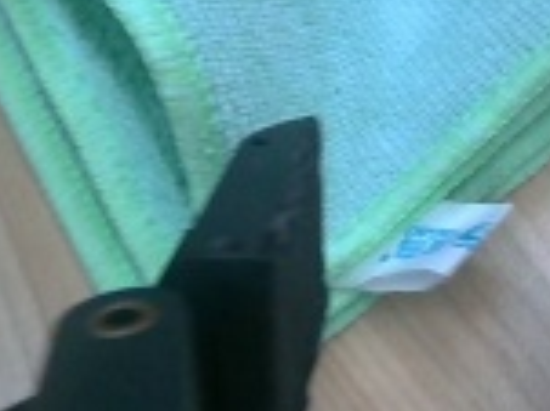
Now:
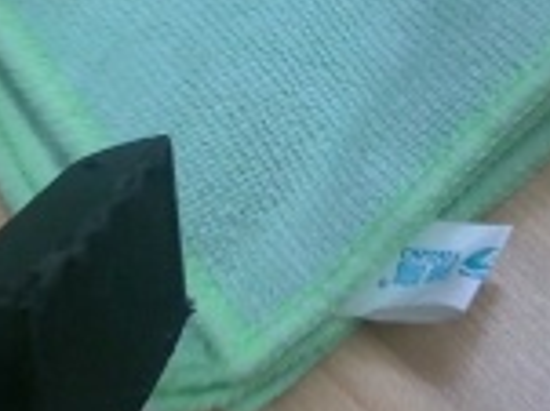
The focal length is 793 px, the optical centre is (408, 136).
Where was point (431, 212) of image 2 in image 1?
moved
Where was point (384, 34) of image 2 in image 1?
moved
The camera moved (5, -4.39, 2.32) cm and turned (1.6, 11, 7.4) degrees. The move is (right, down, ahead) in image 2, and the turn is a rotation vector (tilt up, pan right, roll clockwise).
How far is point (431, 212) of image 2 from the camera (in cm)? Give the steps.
In image 1: it moved, so can't triangulate
Estimated depth ≈ 13.4 cm
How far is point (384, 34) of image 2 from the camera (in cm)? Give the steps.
In image 1: it moved, so can't triangulate
Estimated depth ≈ 14.5 cm
